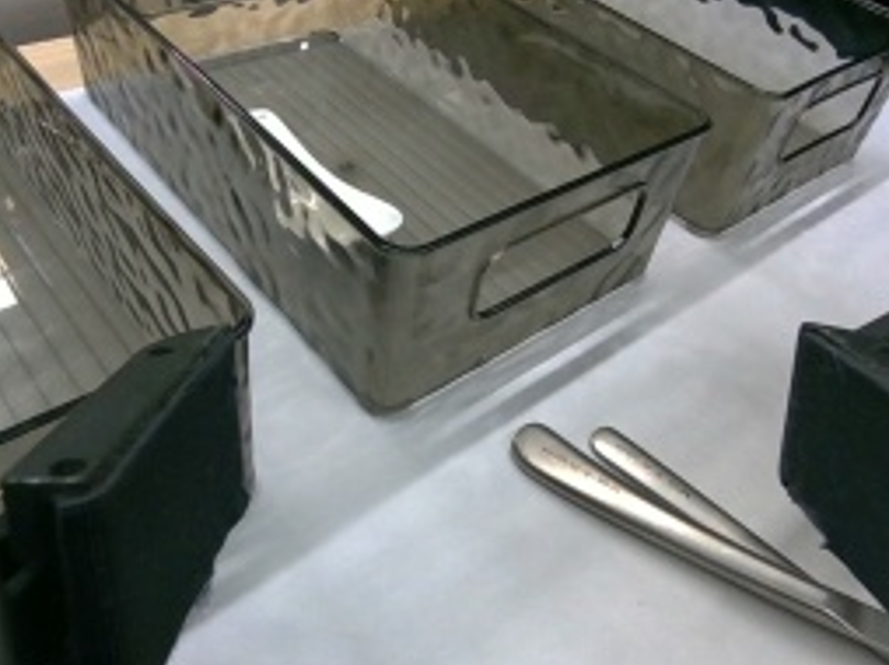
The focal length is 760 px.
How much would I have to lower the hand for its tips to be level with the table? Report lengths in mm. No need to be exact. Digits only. 129
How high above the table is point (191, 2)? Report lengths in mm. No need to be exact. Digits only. 36
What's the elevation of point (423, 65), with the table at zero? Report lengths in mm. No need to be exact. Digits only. 22
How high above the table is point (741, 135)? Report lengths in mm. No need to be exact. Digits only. 56
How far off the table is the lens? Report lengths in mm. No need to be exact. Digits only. 212
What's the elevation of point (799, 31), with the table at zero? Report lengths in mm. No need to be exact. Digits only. 50
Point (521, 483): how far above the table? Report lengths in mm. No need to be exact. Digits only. 0
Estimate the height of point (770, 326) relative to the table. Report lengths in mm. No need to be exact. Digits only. 0
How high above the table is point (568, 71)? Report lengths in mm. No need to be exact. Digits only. 63
